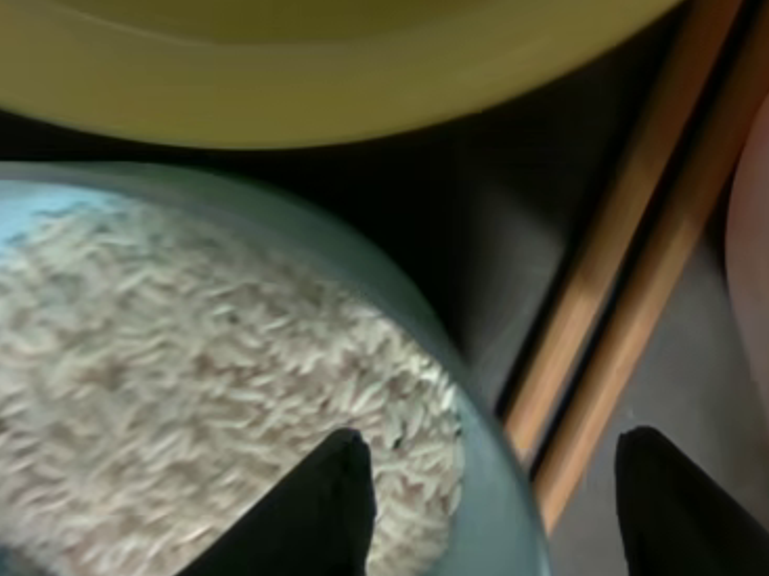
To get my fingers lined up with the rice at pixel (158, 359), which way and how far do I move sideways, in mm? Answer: Left 59 millimetres
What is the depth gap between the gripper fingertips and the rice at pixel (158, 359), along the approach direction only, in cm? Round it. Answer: 3 centimetres
